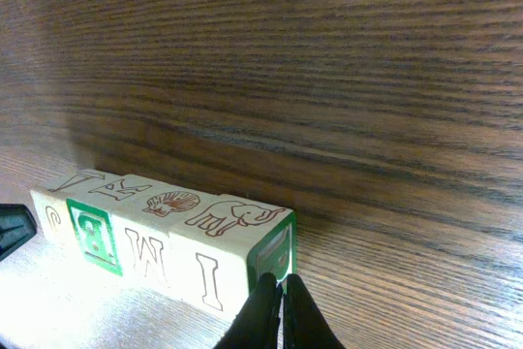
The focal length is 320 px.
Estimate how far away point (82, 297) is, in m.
0.23
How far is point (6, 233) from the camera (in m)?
0.15
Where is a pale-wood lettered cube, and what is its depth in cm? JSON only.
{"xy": [50, 194], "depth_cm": 13.5}
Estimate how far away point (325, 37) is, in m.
0.09
